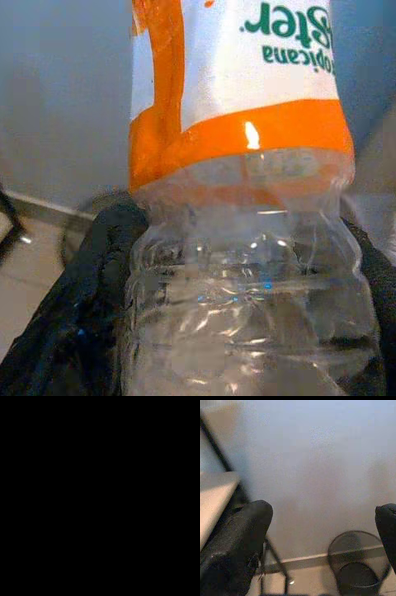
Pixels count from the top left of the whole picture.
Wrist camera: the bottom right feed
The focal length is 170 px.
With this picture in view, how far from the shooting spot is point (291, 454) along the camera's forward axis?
544mm

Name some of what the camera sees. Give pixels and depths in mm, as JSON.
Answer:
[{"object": "wastebasket", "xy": [357, 565], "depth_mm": 863}]

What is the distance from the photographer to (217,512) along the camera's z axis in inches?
14.61

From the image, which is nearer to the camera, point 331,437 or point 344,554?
point 331,437

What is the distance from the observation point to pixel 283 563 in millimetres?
902

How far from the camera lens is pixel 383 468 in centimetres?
57.0

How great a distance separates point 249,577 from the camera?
0.072 m

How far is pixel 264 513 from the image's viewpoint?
0.090m

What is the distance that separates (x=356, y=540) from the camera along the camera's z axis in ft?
2.648

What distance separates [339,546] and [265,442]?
597mm

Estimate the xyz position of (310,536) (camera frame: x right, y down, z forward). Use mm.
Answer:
(62, 186, 805)

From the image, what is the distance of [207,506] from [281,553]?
0.574m

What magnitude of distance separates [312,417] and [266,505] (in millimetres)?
448

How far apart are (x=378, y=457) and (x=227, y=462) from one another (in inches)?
19.19

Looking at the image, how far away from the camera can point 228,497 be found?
41.7cm

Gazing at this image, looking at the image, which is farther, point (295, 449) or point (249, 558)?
point (295, 449)

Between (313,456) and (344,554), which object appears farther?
(344,554)

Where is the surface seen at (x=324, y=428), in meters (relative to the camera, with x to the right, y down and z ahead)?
(0.079, -0.207, 0.492)
